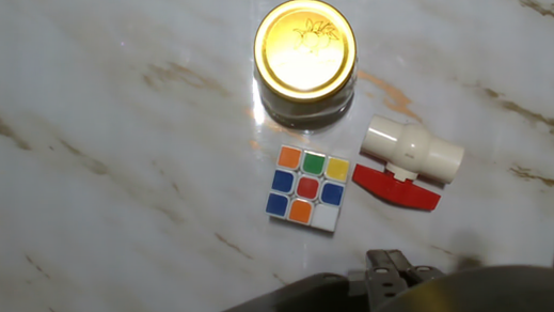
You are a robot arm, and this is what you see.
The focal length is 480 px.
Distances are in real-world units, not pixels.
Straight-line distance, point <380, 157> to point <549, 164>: 15 cm.
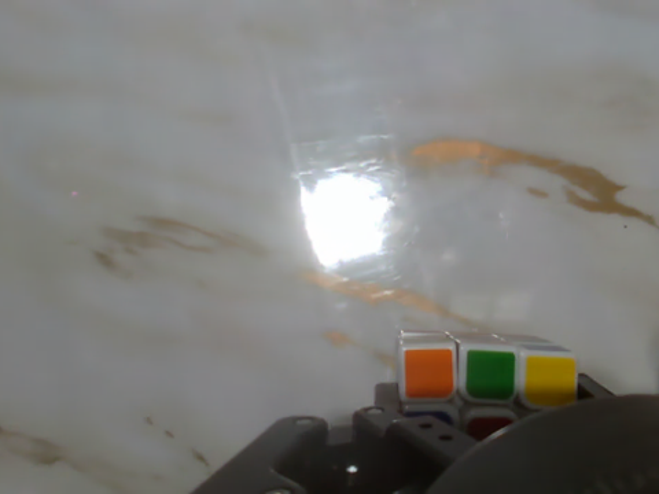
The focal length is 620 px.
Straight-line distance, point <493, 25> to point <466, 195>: 8 cm.
